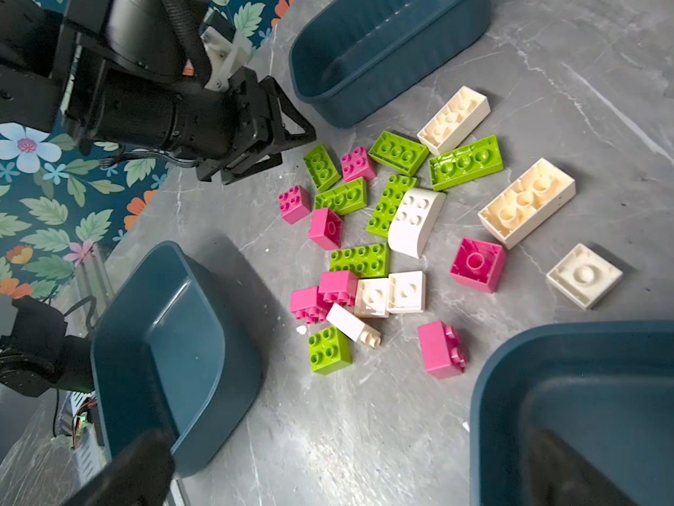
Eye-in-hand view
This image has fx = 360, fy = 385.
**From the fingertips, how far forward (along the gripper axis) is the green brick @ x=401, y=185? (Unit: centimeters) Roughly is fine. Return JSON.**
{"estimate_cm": 29}

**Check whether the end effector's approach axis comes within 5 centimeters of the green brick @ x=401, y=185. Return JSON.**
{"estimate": false}

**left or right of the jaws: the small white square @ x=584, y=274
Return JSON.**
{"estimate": "right"}

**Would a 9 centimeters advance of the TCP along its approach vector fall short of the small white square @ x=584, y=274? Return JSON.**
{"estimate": true}

